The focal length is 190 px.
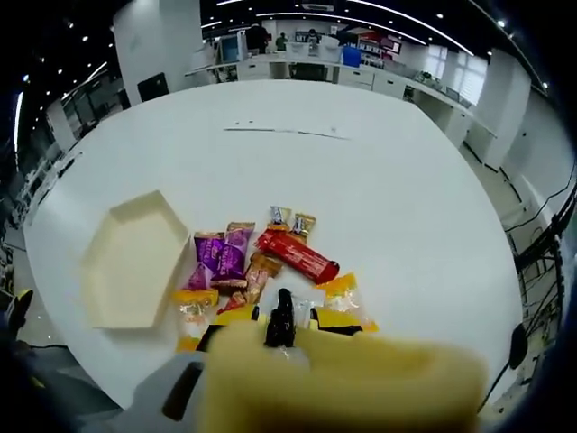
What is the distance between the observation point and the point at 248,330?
0.072 meters

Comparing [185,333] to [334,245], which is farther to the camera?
[334,245]

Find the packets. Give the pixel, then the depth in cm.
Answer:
(270, 266), 19.9 cm

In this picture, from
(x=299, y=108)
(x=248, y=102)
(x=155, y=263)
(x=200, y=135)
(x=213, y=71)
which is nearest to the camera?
(x=155, y=263)

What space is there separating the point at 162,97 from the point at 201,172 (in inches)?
40.11

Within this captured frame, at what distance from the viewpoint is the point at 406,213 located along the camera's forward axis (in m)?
0.254

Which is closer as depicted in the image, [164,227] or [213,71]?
[164,227]

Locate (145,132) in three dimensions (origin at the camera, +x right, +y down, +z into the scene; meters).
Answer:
(-0.487, -0.312, 0.477)

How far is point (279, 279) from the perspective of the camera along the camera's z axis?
0.659 ft

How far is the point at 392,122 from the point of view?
0.472m

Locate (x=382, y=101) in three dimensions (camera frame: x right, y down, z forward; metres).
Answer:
(0.417, -0.514, 0.618)

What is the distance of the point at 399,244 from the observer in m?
0.222

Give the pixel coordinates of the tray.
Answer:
(133, 268)

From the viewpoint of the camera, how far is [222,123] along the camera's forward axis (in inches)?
17.22

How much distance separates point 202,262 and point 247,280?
5.2 cm

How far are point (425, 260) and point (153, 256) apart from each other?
0.368m

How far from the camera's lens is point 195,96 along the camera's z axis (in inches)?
26.09

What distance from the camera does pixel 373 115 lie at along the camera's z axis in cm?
49.3

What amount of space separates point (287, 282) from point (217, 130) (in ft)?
1.310
